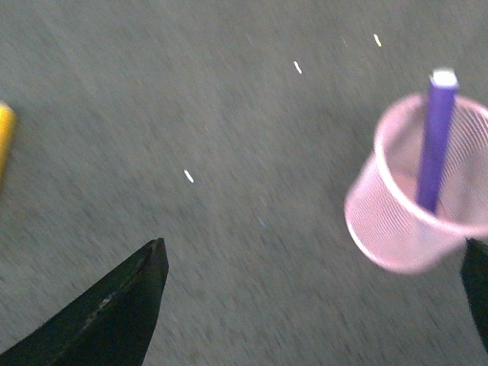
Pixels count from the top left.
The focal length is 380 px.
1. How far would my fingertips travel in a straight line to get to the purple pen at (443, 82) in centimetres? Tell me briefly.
The distance separating the purple pen at (443, 82) from the fingertips is 14.8cm.
